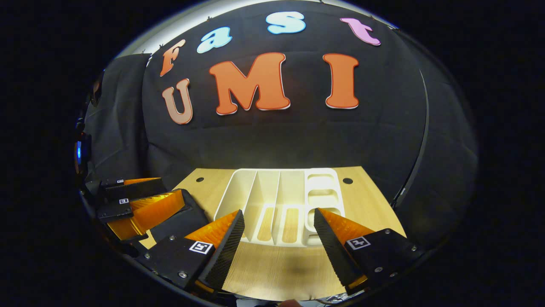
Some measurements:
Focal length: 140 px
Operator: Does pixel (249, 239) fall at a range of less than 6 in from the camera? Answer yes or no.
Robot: no
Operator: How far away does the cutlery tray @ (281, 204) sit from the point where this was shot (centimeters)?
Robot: 48.6 cm
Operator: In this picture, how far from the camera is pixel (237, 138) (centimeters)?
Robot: 67.2 cm
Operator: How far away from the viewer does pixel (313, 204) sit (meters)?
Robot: 0.300 m
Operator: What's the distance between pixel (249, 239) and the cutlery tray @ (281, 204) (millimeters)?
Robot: 194 mm
